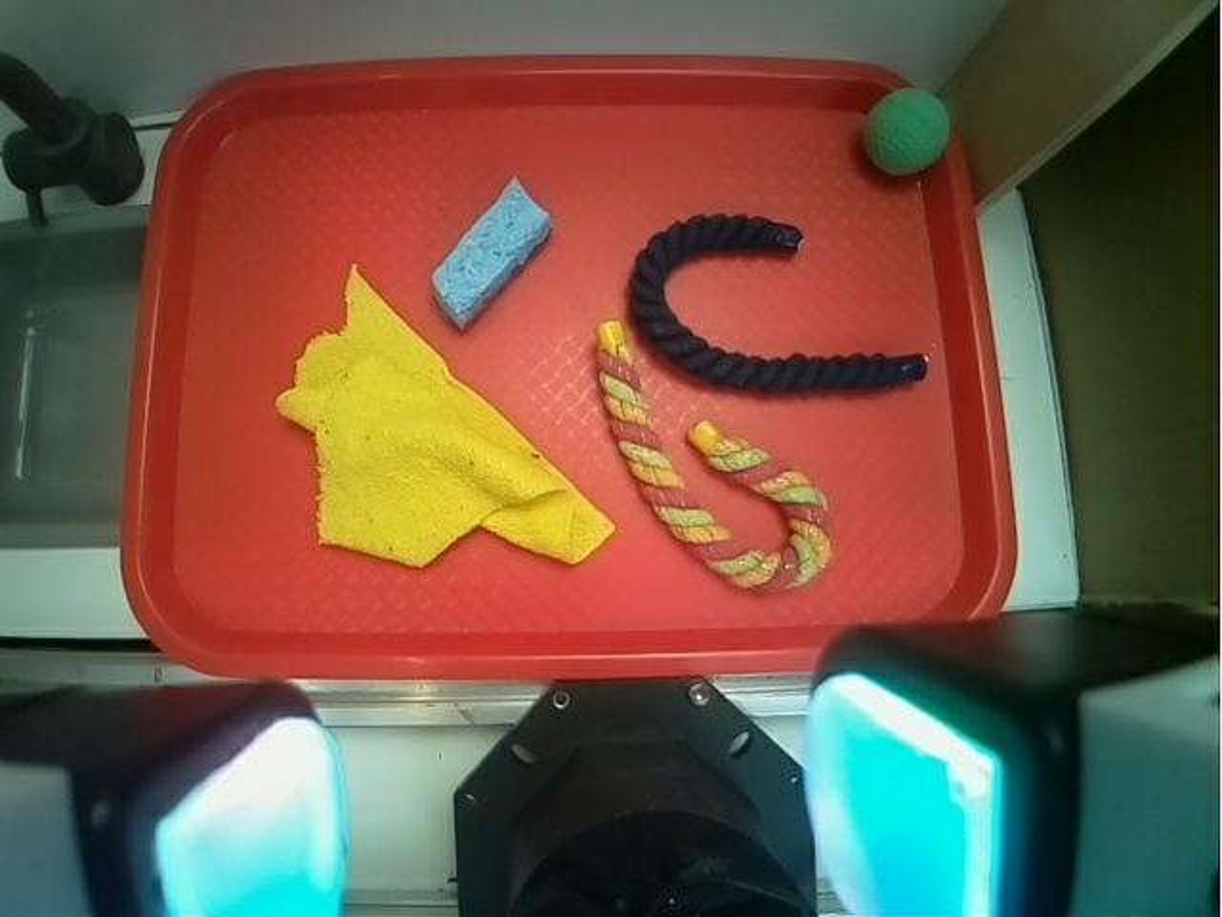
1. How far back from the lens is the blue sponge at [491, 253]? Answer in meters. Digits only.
0.286
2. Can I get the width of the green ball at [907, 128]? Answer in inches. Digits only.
1.6
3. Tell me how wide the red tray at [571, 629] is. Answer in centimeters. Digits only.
39.7
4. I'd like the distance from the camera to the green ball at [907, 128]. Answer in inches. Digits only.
11.0
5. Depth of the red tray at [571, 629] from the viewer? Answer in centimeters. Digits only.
27.8
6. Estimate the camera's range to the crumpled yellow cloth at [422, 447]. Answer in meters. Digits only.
0.270
